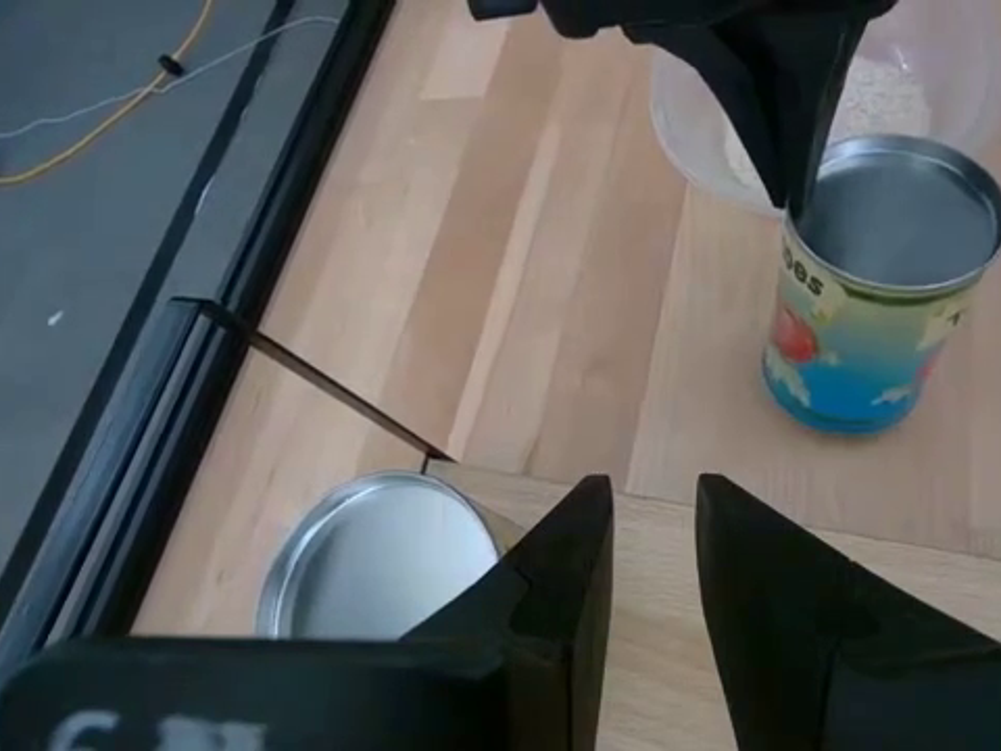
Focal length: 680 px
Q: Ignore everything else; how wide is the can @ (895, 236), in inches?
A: 2.5 in
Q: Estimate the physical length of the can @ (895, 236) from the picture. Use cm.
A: 11.3 cm
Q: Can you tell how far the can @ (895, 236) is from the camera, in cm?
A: 21.8 cm
